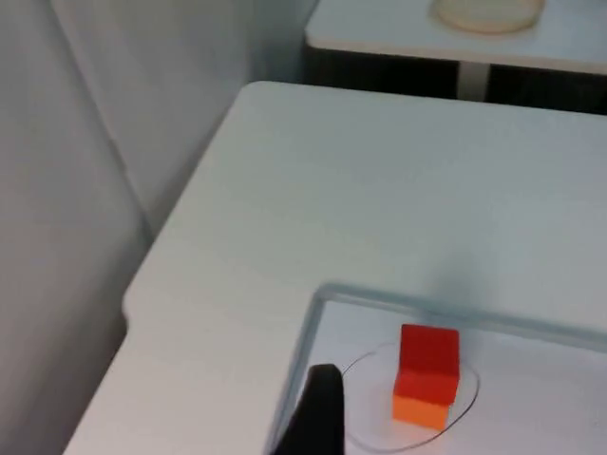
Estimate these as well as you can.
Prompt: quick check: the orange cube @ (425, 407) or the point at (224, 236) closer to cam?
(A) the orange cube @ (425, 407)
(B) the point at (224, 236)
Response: A

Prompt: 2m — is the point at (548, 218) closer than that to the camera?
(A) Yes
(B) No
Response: A

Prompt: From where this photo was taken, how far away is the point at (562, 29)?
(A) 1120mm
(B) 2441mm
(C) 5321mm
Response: A

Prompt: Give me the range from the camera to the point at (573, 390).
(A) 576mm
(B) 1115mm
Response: A

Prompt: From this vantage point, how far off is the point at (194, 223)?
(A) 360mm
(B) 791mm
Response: B

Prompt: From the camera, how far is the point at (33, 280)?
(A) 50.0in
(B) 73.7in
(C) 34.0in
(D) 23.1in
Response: D

